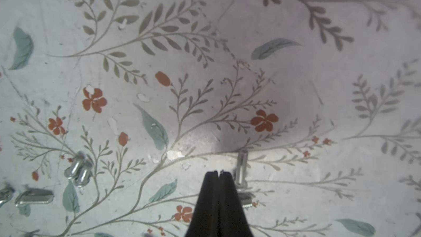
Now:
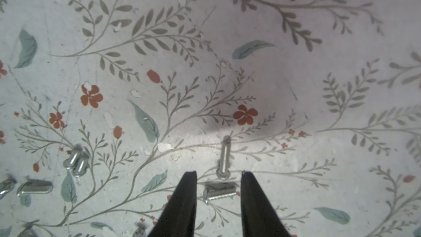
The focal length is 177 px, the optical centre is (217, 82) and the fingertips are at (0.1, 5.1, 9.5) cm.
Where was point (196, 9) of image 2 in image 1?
[211, 3]
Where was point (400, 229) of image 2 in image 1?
out of view
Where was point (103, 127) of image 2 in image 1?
[107, 134]
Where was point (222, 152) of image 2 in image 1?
[238, 160]
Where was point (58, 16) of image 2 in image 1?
[56, 12]
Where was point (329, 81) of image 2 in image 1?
[360, 84]
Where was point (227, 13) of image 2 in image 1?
[247, 8]
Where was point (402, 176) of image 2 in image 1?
out of view
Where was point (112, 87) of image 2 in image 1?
[117, 91]
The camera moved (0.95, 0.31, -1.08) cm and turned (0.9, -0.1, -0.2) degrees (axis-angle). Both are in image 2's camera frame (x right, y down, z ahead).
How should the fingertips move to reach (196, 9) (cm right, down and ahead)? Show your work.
Same point in image 1: (211, 3)
Lens distortion: small
With the camera's turn undone = (211, 3) rotated by (-0.9, 0.1, 0.2) degrees = (212, 6)
Disparity in x = 212 - 196 = 16 px
Pixels from centre = 212 - 217 = -5 px
Depth = (focal length · move right - pixels from centre · move ahead) / disparity = (177 · 0.95 - (-5) · (-1.08)) / 16 = (168.15 - 5.4) / 16 = 162.75 / 16 = 10.2 cm
Right of the camera ≈ -1.2 cm
Down from the camera ≈ -3.9 cm
From the fingertips = (right, down, depth) - fingertips = (-1.2, -3.9, 10.2) - (0.1, 5.1, 9.5) = (-1.3, -9.0, 0.7) cm
Between the fingers? no
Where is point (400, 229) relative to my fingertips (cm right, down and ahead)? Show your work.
Same point in image 1: out of view, so can't triangulate
Depth ≈ 12.4 cm
Right of the camera ≈ 12.8 cm
Down from the camera ≈ 9.6 cm
From the fingertips = (right, down, depth) - fingertips = (12.8, 9.6, 12.4) - (0.1, 5.1, 9.5) = (12.7, 4.5, 2.9) cm
Between the fingers? no
